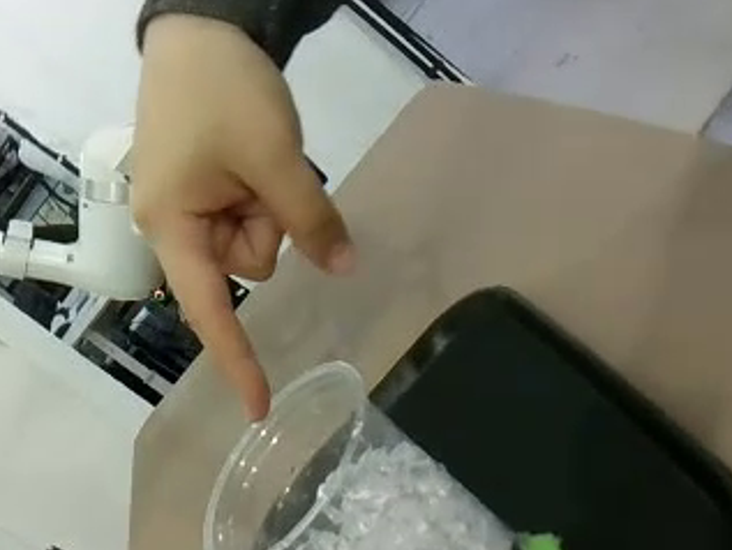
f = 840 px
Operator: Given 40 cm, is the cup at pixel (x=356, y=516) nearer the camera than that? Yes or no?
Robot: yes
